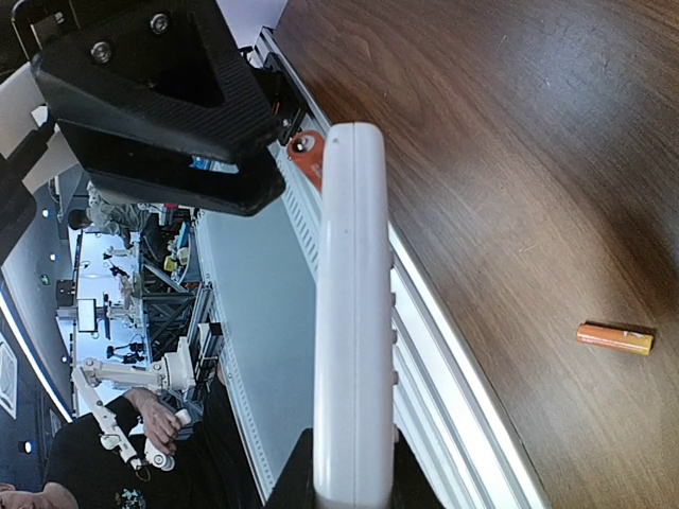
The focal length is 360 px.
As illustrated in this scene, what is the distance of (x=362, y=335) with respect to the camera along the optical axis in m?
0.07

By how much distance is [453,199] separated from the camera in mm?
248

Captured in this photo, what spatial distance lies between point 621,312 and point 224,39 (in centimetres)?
21.3

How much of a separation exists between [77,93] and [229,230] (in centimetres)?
60.8

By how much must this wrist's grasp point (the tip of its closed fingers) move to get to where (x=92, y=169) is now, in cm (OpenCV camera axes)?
(-9.2, -8.4, 1.3)

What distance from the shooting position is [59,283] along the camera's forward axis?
3.19 metres

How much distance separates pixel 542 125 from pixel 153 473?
102.9 centimetres

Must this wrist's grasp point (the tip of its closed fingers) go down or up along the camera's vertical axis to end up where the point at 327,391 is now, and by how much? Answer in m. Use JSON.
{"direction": "up", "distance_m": 0.027}

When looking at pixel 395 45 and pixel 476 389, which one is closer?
pixel 476 389

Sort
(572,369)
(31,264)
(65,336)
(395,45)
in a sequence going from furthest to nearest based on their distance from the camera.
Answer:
(31,264) > (65,336) > (395,45) > (572,369)

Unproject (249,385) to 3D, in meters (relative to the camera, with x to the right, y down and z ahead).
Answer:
(-0.163, 0.230, 0.578)

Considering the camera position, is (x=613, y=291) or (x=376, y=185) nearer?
(x=376, y=185)

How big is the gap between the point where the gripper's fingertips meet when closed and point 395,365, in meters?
0.21

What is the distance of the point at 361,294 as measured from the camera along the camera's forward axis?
0.241 feet

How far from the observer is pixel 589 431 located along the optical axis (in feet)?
0.51

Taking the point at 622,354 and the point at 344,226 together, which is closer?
the point at 344,226

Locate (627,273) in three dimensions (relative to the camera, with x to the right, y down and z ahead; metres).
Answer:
(0.148, 0.011, 0.148)

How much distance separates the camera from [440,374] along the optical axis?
9.96 inches

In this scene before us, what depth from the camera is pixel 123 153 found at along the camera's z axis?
108 millimetres

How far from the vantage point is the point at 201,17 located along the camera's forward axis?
90 mm

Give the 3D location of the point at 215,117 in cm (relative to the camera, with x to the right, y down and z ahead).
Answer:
(-3.0, -3.2, 7.7)

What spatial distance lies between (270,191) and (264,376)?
19.17 inches

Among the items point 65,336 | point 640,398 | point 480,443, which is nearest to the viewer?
point 640,398

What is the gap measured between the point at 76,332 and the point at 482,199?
370.4 cm

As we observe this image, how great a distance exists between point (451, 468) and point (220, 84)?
277 mm

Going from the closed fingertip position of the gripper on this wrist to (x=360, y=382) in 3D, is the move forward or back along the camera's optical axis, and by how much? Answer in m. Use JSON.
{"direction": "back", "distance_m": 0.025}

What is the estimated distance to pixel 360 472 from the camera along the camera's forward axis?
0.06m
